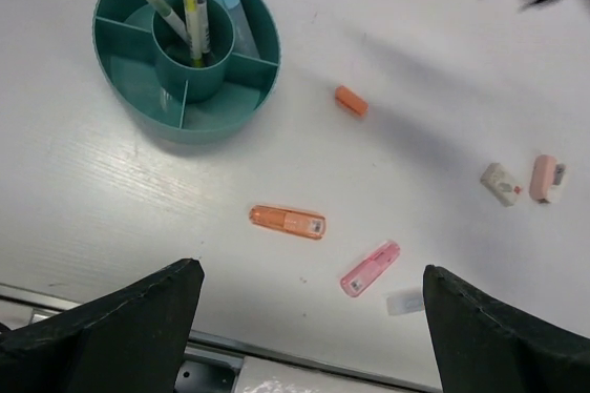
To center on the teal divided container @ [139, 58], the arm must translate left.
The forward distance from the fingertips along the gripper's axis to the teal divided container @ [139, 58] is 10.6 inches.
